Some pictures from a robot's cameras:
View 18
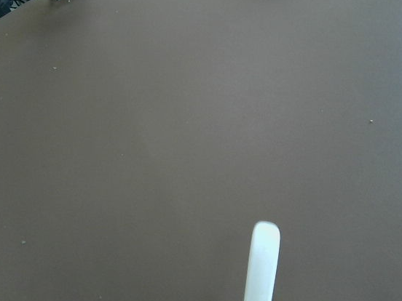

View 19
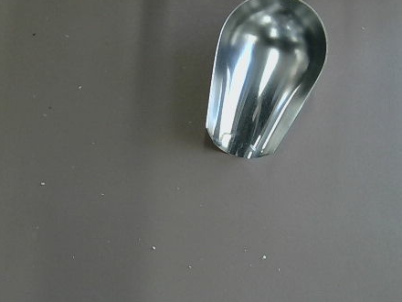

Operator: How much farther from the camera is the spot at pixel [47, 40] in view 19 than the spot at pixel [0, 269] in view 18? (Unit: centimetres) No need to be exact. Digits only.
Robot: 11
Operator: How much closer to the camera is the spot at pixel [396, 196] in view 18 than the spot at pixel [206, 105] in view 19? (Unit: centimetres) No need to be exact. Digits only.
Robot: 15
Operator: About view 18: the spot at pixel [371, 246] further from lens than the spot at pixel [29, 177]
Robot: No
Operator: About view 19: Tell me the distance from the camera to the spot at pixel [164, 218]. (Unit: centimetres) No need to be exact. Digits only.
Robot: 39
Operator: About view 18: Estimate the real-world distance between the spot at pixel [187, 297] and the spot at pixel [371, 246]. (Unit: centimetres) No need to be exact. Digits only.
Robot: 14
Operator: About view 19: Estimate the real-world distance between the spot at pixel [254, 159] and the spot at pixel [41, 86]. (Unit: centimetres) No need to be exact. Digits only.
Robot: 21
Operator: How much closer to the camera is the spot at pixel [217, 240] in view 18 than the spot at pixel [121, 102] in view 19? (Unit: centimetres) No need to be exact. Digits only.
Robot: 13
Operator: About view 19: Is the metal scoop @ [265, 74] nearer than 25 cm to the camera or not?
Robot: No
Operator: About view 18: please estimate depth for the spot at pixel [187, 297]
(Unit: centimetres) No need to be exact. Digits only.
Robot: 26
